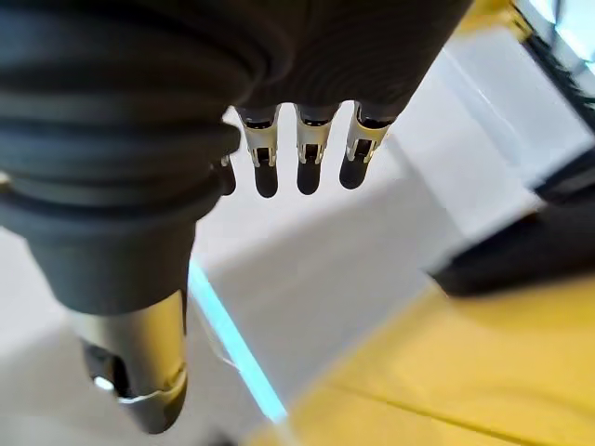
**Question:** Let me know the depth of the spot at 589,360. Reply in plain English.
**Answer:** Depth: 16.1 cm.

**Question:** What's the distance to the spot at 365,233 from the camera position? Reply in plain English.
**Answer:** Around 76.5 cm.

**Question:** Which one's further back, the spot at 63,419 or the spot at 109,368? Reply in plain English.
**Answer:** It's the spot at 63,419.

**Question:** Farther one, the spot at 212,310 or the spot at 343,218? Reply in plain English.
**Answer:** I'd go with the spot at 343,218.

**Question:** distance from the spot at 212,310 to the spot at 365,233? Reply in plain English.
**Answer:** That's roughly 42.8 cm.

**Question:** For the log: distance between the spot at 233,268 and the spot at 63,419? Reply in plain English.
**Answer:** It comes to 37.0 cm.

**Question:** Estimate the true distance between the spot at 109,368 and the spot at 589,360. Reply in plain English.
**Answer:** I'd say 23.4 cm.

